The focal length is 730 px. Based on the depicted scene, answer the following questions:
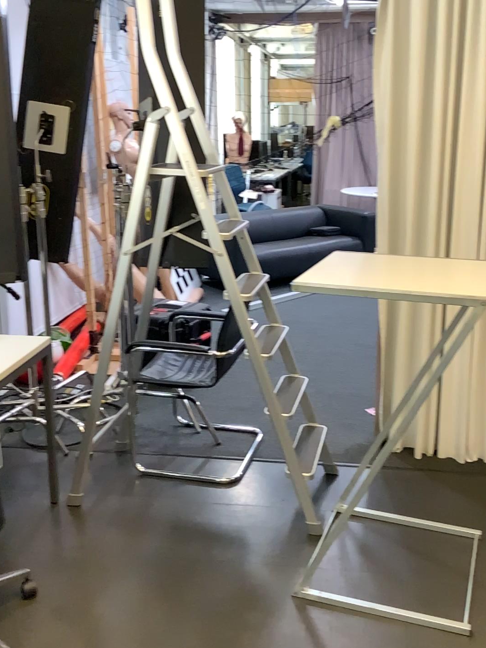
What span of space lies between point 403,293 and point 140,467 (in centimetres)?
174

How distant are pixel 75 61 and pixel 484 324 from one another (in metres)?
2.31

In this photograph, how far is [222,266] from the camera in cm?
282

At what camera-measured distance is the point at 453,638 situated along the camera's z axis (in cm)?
232

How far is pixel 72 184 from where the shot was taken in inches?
141

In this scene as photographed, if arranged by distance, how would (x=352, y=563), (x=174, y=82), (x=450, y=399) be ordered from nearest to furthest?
(x=352, y=563) < (x=174, y=82) < (x=450, y=399)

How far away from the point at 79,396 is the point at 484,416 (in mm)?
2103

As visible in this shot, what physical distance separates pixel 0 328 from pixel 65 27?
4.85 feet

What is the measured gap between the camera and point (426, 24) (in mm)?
2963

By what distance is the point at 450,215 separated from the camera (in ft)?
10.5

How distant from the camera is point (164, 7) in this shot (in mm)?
2836

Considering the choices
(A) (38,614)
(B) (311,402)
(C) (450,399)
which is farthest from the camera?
(B) (311,402)

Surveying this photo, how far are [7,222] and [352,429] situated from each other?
2051 millimetres

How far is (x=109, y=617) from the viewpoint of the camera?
8.01 feet

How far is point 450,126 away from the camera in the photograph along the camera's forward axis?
307 centimetres

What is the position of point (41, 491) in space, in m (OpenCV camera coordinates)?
(-0.87, 0.72, 3.23)

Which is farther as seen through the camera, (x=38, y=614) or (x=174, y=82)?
(x=174, y=82)

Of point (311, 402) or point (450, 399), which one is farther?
point (311, 402)

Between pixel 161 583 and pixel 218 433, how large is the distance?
124cm

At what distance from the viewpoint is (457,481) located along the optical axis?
3257 mm

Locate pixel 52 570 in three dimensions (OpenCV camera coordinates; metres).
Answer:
(-0.68, 0.88, 2.69)

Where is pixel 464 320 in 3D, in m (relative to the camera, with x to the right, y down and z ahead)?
(0.66, -0.01, 2.15)
